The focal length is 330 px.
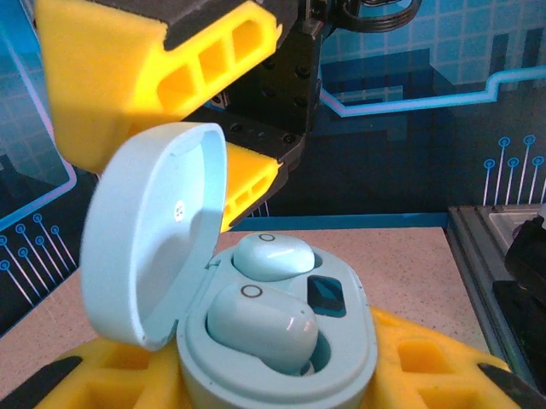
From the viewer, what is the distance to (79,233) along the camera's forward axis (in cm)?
71.1

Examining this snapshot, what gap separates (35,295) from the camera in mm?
613

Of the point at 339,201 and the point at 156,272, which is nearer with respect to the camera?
the point at 156,272

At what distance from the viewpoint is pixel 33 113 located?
62.1 cm

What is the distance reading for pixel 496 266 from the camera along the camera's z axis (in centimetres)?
47.5

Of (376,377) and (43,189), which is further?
(43,189)

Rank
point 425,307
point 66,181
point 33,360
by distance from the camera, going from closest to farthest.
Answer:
1. point 425,307
2. point 33,360
3. point 66,181

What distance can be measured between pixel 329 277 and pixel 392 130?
57.0 centimetres

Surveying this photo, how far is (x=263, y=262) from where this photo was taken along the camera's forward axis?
0.080 metres

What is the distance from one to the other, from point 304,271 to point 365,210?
0.625 meters

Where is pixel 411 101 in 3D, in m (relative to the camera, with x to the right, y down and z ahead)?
(0.236, -0.174, 0.562)

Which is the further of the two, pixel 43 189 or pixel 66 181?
pixel 66 181

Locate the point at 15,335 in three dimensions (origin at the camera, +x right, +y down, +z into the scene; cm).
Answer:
(-41.5, 21.2, 53.0)

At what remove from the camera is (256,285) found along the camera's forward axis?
6.7 cm

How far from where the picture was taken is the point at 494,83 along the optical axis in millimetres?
521

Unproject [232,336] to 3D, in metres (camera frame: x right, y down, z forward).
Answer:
(-0.007, 0.023, 0.058)

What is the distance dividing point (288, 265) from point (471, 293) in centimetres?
46.6

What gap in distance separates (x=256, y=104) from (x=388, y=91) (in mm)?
479

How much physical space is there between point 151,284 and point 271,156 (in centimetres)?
9.6

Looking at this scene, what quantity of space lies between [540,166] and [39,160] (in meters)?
0.906

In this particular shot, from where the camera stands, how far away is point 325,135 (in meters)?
0.625

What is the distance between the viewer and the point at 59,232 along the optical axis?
663 mm

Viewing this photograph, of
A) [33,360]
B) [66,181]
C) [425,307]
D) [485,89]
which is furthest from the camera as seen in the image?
[66,181]
